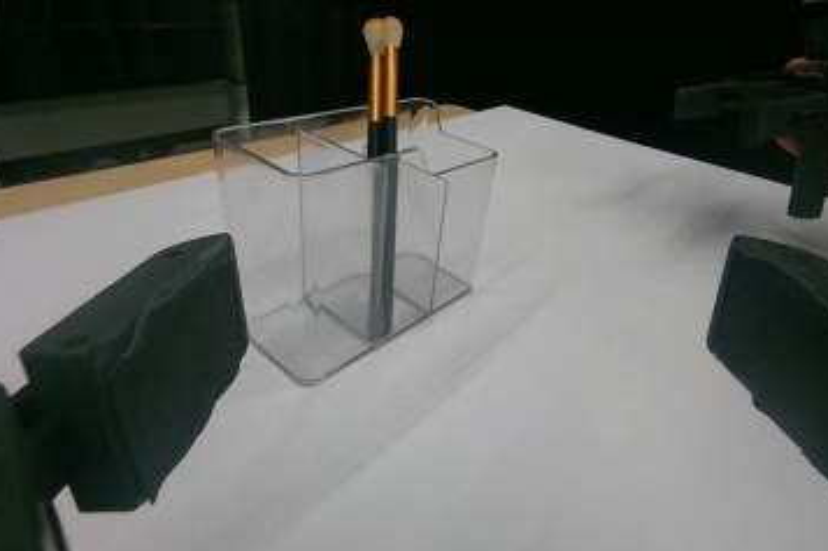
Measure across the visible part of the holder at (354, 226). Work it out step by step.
Real span ≈ 11.8 cm
Edge pixels: (348, 110), (384, 340)
Apparent span = √((384 − 348)² + (340 − 110)²) = 233 px
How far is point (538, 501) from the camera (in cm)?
19.2
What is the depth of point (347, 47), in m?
2.503
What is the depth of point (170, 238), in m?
0.325
